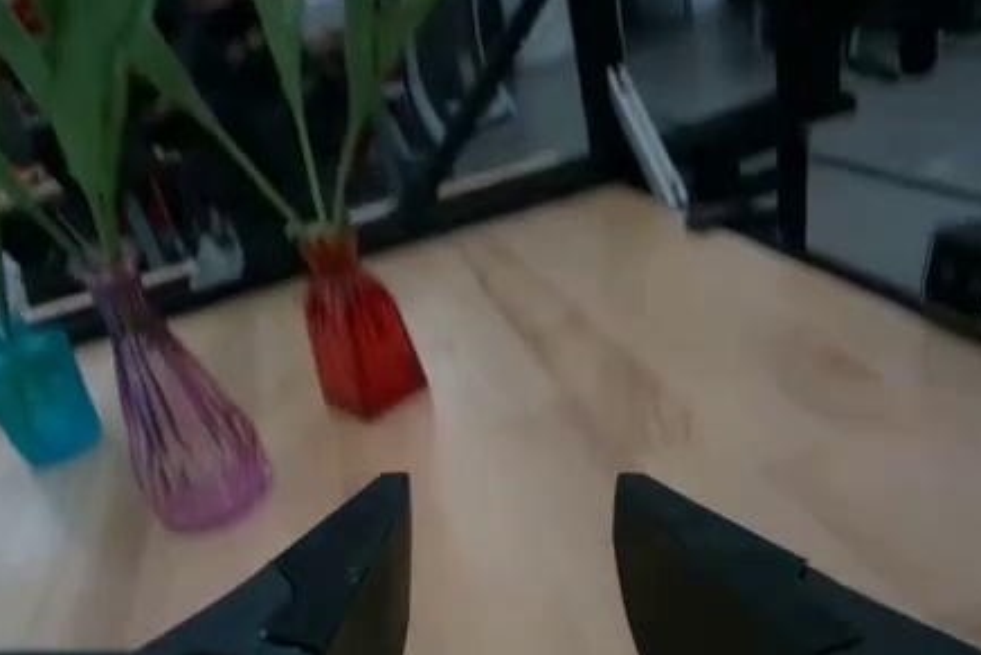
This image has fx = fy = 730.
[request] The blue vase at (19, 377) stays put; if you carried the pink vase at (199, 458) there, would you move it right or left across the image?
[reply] left
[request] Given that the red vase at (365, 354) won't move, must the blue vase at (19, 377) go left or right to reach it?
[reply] right
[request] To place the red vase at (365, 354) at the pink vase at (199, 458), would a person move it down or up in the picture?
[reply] down
